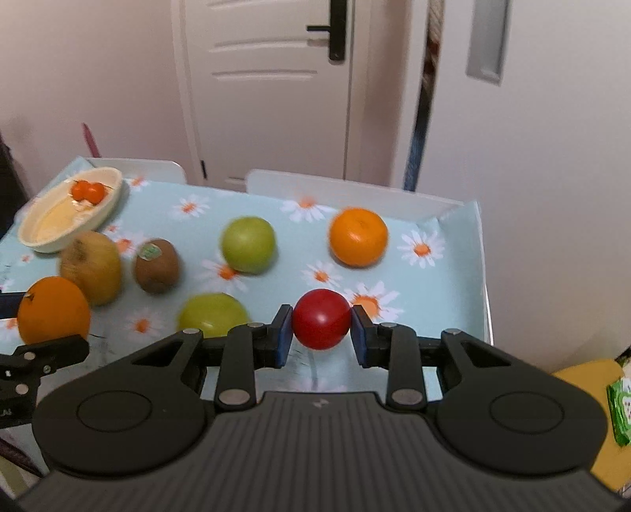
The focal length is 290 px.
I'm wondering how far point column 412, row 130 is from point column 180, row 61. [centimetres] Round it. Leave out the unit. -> 128
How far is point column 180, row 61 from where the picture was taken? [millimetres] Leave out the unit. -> 1074
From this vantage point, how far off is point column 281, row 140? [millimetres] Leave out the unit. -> 1262
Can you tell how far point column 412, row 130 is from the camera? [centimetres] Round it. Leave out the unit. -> 34
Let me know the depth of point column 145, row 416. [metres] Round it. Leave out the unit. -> 0.04
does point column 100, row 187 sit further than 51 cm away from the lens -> Nope.
